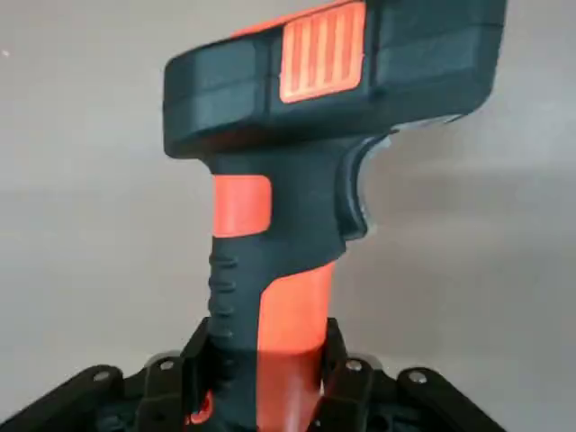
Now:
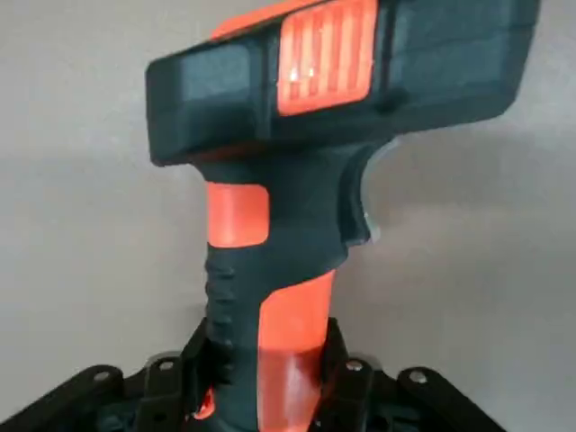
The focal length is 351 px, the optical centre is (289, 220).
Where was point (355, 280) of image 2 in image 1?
[352, 258]
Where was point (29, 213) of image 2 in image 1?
[152, 215]
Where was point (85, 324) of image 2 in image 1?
[181, 286]
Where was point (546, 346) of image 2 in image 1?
[473, 302]
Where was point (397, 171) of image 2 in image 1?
[377, 192]
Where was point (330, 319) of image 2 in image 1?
on the gripper
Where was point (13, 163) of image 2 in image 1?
[145, 184]
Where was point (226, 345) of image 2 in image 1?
moved
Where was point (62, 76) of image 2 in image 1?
hidden
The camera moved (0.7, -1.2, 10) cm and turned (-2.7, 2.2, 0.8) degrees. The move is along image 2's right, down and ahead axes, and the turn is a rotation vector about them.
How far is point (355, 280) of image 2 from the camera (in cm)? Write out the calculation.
Same point in image 1: (352, 258)
Lens distortion: small
Without the rotation = (352, 258) rotated by (2.7, -2.2, -0.8) degrees = (338, 240)
Parallax in y = 240 - 280 = -40 px
Pixels from centre = 240 - 220 = 20 px
Depth = (focal length * move down - pixels from centre * move ahead) / parallax = (351 * (-1.2) - 20 * 10) / (-40) = (-421.2 - 200) / (-40) = -621.2 / (-40) = 15.5 cm
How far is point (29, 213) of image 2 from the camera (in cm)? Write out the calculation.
Same point in image 1: (152, 215)
Lens distortion: small
Without the rotation = (152, 215) rotated by (2.7, -2.2, -0.8) degrees = (136, 200)
Parallax in x = 136 - 29 = 107 px
Pixels from centre = 136 - 289 = -153 px
Depth = (focal length * move right - pixels from centre * move ahead) / parallax = (351 * 0.7 - (-153) * 10) / 107 = (245.7 - (-1530)) / 107 = 1775.7 / 107 = 16.6 cm
